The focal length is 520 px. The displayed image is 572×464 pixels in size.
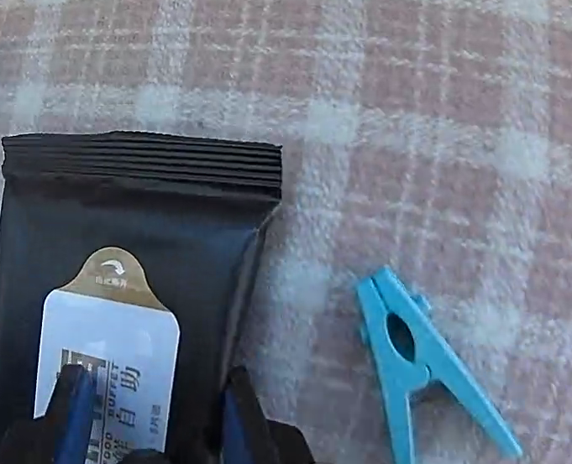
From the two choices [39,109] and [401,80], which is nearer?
[401,80]

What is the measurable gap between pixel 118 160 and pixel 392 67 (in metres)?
0.069

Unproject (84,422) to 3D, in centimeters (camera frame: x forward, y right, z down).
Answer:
(9.5, -3.9, 3.9)

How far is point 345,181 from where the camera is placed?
12.2 centimetres

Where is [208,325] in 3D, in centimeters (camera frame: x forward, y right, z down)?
(10.7, -1.6, 2.0)

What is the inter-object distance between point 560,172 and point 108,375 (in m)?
0.115

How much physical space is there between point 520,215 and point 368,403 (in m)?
0.056

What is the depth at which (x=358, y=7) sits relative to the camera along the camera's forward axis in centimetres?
12.3

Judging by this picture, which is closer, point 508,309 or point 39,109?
point 508,309

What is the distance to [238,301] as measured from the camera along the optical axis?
0.356ft

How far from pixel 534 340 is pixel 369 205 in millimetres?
51

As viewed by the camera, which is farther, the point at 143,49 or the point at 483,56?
the point at 143,49

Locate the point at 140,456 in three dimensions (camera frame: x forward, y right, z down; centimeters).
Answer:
(10.2, -3.0, 4.9)

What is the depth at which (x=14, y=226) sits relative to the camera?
0.116 m

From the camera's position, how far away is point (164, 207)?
109mm

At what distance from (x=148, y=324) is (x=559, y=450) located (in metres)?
0.104

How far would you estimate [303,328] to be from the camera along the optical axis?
0.123 meters

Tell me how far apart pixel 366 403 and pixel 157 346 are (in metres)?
0.051

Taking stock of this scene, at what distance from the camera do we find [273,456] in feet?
0.282

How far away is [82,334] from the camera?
11.0cm

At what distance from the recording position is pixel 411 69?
120mm
